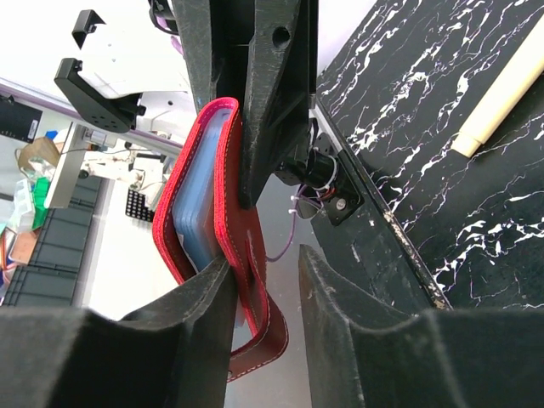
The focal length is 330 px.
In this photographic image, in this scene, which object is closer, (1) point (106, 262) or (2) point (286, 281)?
(2) point (286, 281)

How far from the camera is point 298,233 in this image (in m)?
0.638

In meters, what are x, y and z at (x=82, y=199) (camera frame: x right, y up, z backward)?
(-1.520, 0.065, -2.642)

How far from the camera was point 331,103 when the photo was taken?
0.672 meters

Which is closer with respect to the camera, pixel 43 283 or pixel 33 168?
pixel 43 283

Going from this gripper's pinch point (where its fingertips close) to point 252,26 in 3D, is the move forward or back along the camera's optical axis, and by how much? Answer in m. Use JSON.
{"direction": "forward", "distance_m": 0.021}

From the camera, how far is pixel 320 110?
0.694 m

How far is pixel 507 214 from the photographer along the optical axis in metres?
0.347

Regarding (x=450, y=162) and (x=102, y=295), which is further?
(x=102, y=295)

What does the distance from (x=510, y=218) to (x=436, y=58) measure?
0.268m

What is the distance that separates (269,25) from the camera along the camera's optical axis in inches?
5.89

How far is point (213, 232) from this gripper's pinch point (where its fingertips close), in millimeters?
38

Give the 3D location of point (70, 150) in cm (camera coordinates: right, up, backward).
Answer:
(-54.8, 15.3, -89.5)

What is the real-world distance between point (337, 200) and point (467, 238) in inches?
8.99

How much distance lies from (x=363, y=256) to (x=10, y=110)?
2.822 ft

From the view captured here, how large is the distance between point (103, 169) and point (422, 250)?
4.479 ft

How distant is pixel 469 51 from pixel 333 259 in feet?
1.149

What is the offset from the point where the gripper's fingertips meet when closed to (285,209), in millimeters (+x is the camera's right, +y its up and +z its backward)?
(28, 15, -551)

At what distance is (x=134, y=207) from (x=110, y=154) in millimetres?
1571

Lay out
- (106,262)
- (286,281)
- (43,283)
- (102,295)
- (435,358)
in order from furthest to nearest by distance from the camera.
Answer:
1. (106,262)
2. (102,295)
3. (43,283)
4. (286,281)
5. (435,358)

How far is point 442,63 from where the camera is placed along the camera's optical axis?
471 mm

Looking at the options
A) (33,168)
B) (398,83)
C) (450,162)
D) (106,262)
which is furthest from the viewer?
(33,168)

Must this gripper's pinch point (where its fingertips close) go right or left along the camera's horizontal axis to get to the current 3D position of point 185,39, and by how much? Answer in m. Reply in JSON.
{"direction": "left", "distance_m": 0.040}

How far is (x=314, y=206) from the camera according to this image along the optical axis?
0.618 metres

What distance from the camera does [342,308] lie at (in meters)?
0.077

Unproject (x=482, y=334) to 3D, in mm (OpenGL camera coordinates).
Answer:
(20, -12, -32)

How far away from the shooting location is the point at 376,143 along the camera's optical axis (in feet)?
1.758
